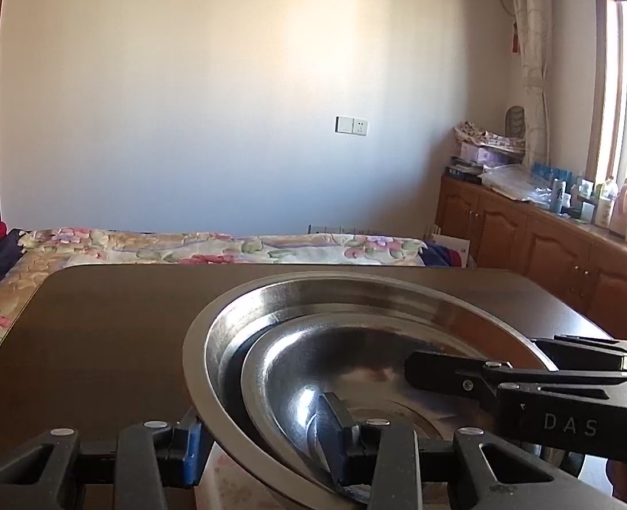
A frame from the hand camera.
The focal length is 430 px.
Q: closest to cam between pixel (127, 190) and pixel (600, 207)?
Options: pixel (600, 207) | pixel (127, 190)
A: pixel (600, 207)
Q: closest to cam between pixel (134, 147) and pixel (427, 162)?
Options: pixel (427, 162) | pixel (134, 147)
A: pixel (134, 147)
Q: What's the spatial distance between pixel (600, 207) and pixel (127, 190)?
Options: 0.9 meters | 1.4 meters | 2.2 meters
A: 2.2 meters
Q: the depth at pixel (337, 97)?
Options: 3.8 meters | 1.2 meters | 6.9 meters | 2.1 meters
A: 2.1 meters
